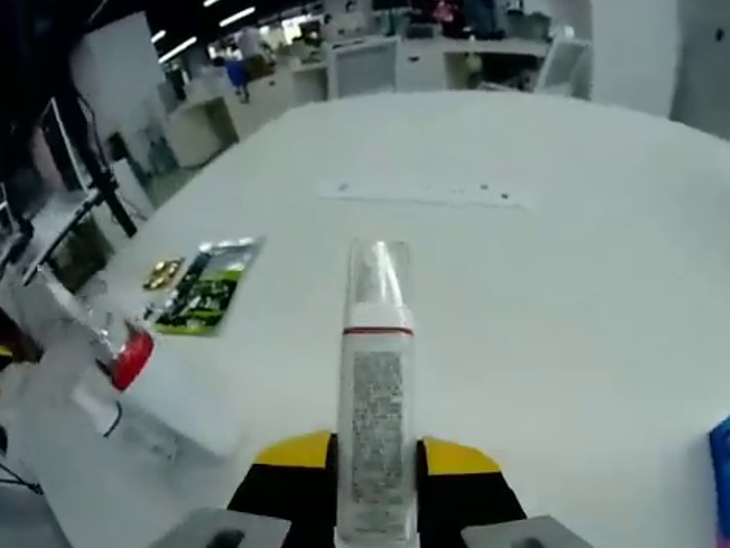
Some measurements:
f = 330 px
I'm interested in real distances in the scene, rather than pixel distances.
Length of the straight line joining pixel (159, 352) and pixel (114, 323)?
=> About 3.3cm.
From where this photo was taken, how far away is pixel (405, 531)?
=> About 8.5cm.
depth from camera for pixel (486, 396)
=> About 21.3cm.
